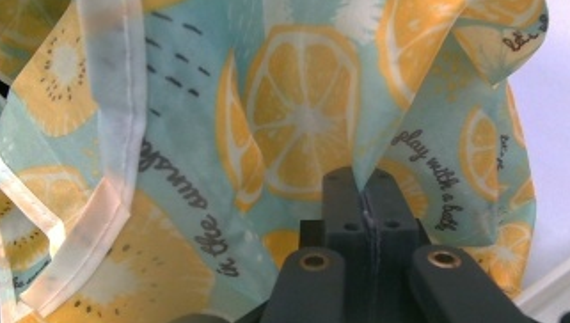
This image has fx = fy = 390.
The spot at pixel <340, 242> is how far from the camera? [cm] Around 8.1 centimetres.
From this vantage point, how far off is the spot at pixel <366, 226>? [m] Around 0.085 metres.
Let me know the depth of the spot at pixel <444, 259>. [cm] Around 7.1 centimetres.
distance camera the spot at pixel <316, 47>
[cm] Around 10.8 centimetres.
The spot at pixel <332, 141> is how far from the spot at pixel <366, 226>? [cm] Around 3.8 centimetres.
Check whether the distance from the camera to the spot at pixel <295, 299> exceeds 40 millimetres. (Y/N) Y.
